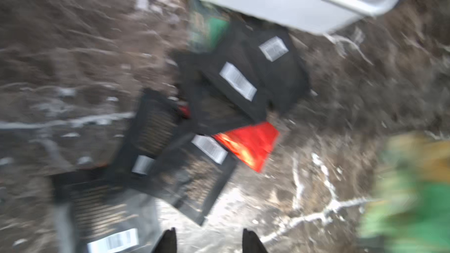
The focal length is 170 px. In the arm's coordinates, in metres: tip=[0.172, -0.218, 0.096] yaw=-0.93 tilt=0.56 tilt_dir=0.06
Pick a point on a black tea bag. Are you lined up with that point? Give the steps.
Black tea bag: at (216, 116)
Where the gripper would land: (188, 195)
Gap right in the picture ≈ 0.023 m
Gap up in the picture ≈ 0.075 m
Picture right, in the arm's axes = (cos(yaw), sin(yaw)) = (cos(-0.93), sin(-0.93)) = (0.598, -0.802)
Picture up, in the arm's axes = (-sin(yaw), cos(yaw)) = (0.802, 0.598)
Move = gap right × picture right + gap up × picture up = 0.023 × (0.598, -0.802) + 0.075 × (0.802, 0.598) = (0.074, 0.026) m
Target = tip + move = (0.172, -0.218) + (0.074, 0.026) = (0.246, -0.192) m
Distance to move = √(0.074² + 0.026²) = 0.078 m
Lined up (within 0.02 m)? 0.078 ≥ 0.02, so no
